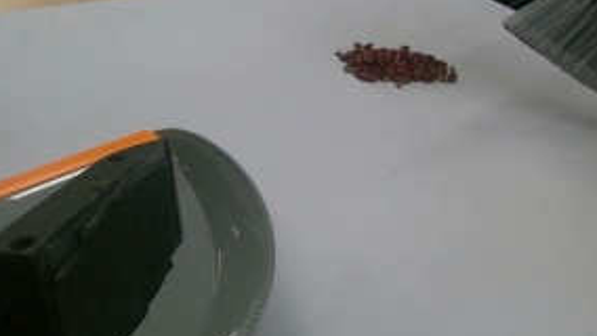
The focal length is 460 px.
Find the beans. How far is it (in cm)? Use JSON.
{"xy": [396, 64], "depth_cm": 40.5}
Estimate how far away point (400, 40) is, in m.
0.456
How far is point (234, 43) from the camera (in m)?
0.375
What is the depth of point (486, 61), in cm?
46.5
